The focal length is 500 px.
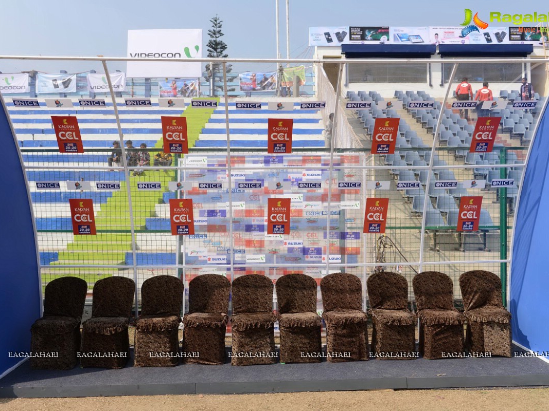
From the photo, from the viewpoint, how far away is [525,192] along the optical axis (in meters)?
5.04

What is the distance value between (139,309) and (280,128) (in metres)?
2.73

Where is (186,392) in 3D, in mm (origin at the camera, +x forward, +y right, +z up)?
(4200, -737, -1558)

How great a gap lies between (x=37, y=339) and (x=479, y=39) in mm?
18721

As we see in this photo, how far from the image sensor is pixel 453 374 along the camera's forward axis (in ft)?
14.2

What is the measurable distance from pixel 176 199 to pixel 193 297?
0.99 metres

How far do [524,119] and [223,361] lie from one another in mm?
7394

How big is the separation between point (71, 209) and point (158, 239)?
3.92 feet

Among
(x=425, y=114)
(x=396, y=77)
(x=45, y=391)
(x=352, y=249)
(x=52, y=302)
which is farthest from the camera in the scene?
(x=396, y=77)

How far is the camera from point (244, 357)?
464 cm

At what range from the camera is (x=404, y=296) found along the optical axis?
502 centimetres

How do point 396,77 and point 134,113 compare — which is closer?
point 134,113

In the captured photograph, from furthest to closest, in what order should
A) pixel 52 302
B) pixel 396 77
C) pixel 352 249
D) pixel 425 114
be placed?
pixel 396 77
pixel 425 114
pixel 352 249
pixel 52 302

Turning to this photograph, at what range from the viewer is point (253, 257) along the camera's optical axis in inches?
233

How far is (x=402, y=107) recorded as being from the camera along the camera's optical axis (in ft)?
16.0

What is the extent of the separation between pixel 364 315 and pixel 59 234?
3.71 metres

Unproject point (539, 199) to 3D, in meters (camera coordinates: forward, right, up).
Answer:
(4.73, 2.51, 0.06)

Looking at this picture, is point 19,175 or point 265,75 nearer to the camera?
point 19,175

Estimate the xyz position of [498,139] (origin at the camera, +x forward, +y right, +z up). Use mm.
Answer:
(7317, 3272, 959)

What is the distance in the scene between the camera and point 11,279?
457 cm

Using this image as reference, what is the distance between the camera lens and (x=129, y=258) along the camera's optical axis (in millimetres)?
6091

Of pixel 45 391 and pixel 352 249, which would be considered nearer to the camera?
pixel 45 391

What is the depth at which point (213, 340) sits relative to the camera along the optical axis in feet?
15.4
